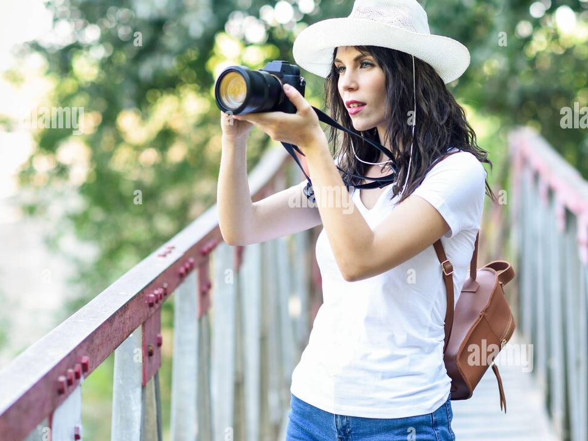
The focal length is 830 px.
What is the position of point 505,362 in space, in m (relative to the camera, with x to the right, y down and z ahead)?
(1.02, 0.69, 3.96)

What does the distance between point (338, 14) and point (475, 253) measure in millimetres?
2763

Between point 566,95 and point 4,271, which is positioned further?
point 4,271

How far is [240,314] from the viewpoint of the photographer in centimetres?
254

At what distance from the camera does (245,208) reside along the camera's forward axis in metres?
1.44

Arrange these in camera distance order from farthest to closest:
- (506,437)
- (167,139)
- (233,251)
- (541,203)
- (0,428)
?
(167,139)
(541,203)
(506,437)
(233,251)
(0,428)

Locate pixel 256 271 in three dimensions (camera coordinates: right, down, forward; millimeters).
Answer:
(-128, 174, 2833)

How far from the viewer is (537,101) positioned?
5049 millimetres

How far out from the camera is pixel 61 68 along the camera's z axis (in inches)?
187

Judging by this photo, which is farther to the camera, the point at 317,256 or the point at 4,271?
the point at 4,271

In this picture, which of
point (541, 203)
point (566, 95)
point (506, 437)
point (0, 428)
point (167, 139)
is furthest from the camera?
point (167, 139)

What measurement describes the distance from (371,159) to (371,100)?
0.48 feet

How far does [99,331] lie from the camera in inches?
43.1

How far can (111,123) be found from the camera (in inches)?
207

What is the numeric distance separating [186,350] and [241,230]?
474 mm

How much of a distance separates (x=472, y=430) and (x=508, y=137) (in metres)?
2.76

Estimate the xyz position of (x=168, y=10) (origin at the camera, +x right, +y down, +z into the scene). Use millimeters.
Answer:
(-597, -1001, 3982)

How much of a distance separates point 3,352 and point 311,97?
739cm

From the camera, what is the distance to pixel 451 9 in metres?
3.90

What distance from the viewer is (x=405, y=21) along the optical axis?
4.60 feet

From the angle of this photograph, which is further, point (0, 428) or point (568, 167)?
point (568, 167)

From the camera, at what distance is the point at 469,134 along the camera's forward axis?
140 cm

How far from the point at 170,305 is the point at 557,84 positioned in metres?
3.43
